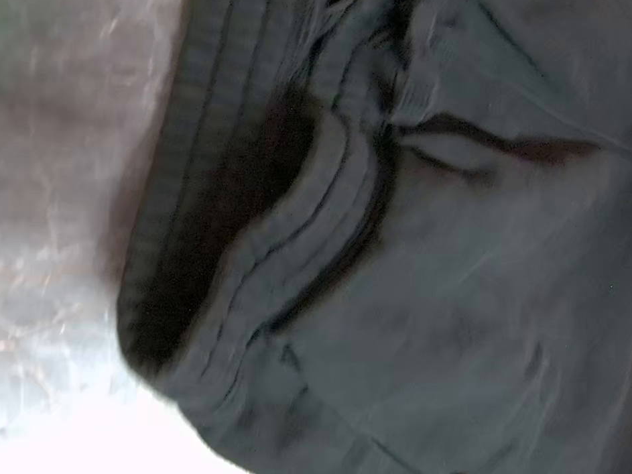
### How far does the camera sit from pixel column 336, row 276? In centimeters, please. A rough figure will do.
It's roughly 19 cm from the lens.

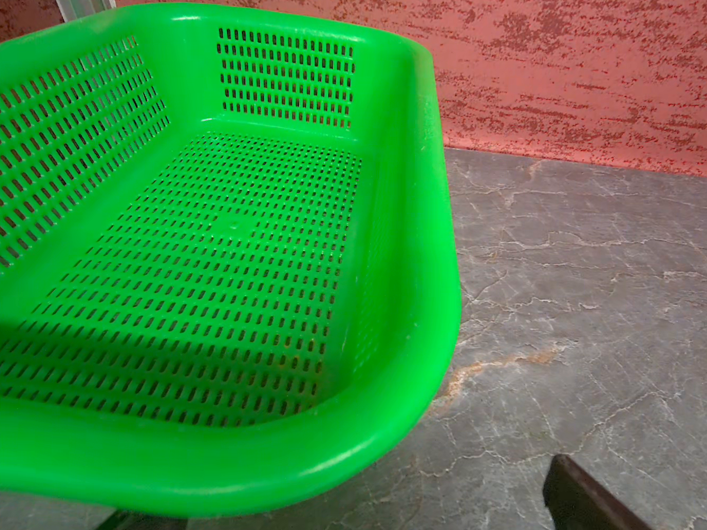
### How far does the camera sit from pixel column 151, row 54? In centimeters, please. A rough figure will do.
It's roughly 32 cm from the lens.

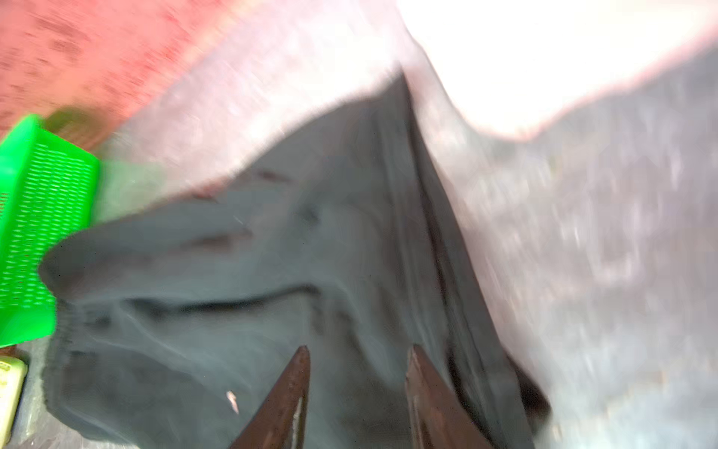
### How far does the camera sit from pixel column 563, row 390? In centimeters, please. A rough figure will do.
It's roughly 14 cm from the lens.

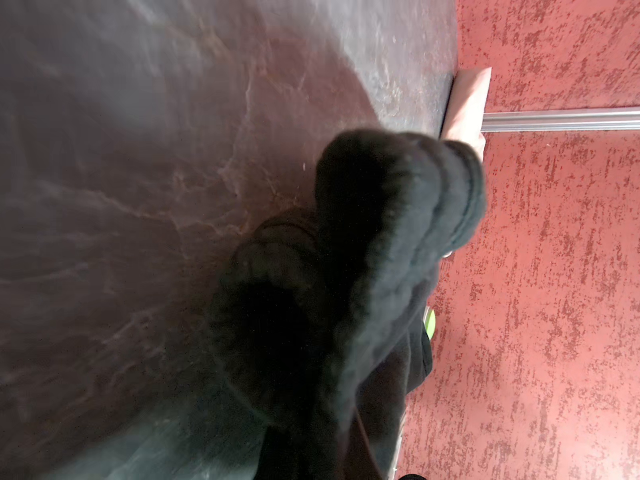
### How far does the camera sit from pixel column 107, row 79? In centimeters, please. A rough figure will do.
It's roughly 7 cm from the lens.

